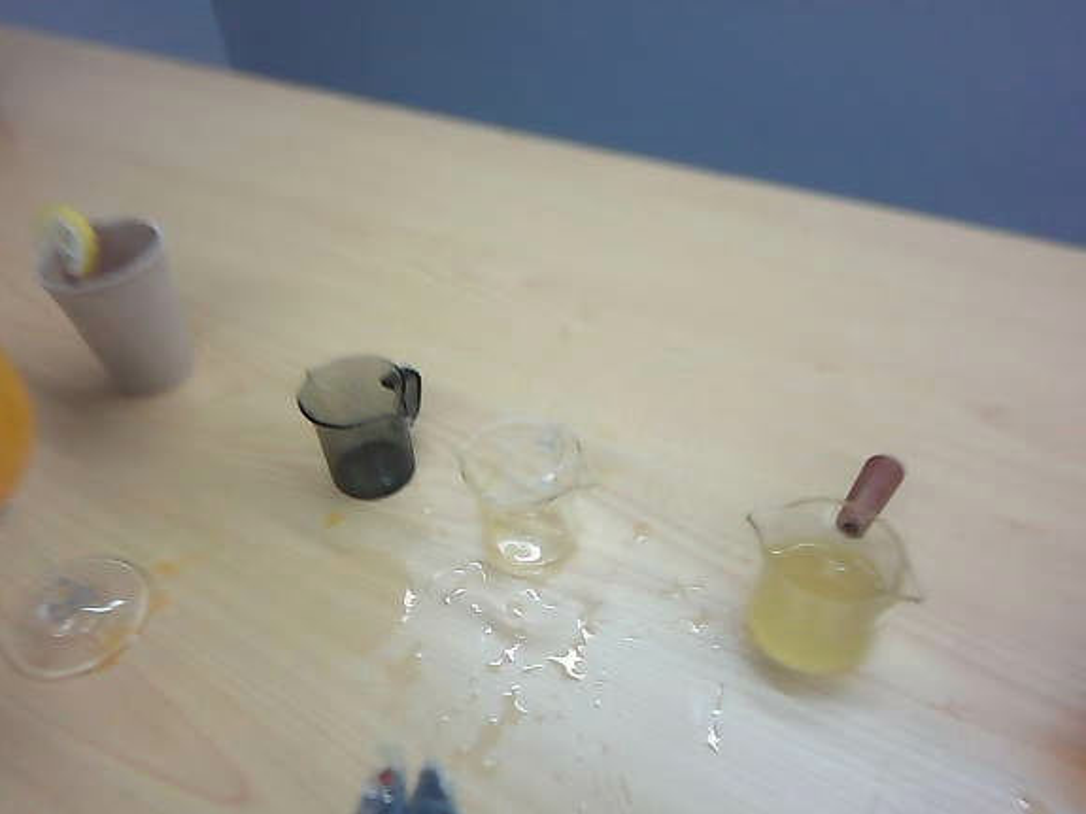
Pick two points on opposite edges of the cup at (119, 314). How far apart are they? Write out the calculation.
Physical size ≈ 6.2 cm
Opposite edges: (86, 339), (168, 279)
Apparent size = √((168 - 86)² + (339 - 279)²) = 102 px
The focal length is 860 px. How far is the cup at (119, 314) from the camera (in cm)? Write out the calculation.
Depth = focal length × physical size / apparent size = 860 × 6.2 / 102 = 52.3 cm
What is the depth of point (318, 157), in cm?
75.1
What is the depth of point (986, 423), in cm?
48.1
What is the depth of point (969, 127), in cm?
141.2
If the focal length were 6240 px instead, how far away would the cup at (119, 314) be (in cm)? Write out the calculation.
Depth = focal length × physical size / apparent size = 6240 × 6.2 / 102 = 379.3 cm
